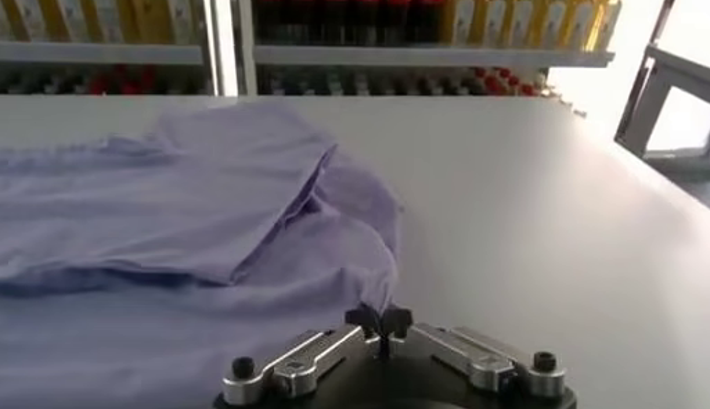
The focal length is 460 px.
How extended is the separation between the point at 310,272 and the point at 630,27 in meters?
1.96

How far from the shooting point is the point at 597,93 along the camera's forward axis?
74.41 inches

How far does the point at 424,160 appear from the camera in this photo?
446mm

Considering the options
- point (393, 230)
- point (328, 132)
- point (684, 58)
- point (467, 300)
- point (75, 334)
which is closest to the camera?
point (75, 334)

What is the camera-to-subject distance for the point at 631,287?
0.993 ft

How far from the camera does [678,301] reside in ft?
0.96

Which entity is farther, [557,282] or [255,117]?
[255,117]

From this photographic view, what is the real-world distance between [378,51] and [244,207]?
79.7 cm

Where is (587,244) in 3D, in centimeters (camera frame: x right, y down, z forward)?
(17.7, 3.1, 34.2)

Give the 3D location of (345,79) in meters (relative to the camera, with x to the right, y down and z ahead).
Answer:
(-0.026, -0.340, 1.269)

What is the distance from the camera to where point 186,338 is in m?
0.26

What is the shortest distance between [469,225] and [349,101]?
0.873ft

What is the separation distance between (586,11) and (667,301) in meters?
0.99

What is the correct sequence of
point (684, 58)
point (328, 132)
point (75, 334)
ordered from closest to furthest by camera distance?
point (75, 334) < point (328, 132) < point (684, 58)

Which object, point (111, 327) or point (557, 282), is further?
point (557, 282)

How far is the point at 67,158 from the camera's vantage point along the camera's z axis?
1.315ft

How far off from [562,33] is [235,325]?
1.12 metres

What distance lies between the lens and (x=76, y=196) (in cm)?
34.9

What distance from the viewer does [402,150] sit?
0.46 m

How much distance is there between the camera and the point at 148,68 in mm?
1197

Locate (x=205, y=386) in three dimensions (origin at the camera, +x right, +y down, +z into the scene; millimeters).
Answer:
(-79, 96, 241)

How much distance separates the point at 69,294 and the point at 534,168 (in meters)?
0.39
